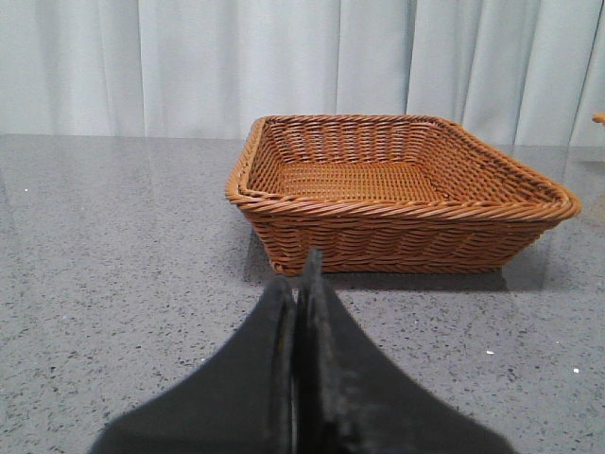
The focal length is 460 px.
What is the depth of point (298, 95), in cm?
75.7
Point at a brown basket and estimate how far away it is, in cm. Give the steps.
Position in the image: (397, 228)
Edge pixels: (226, 196), (570, 191)
Apparent size = sqrt((570 - 226)**2 + (196 - 191)**2) = 344 px
True size ~ 23.8 cm
Depth = focal length * true size / apparent size = 460 * 23.8 / 344 = 31.8 cm
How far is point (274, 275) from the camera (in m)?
0.340
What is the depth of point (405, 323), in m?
0.288
